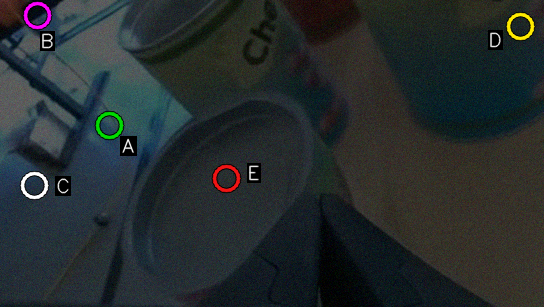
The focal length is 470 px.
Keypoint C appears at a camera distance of 9 ft.
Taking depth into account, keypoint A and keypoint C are 2 ft apart.
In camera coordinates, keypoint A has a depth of 9 ft.
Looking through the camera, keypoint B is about 6 ft away.
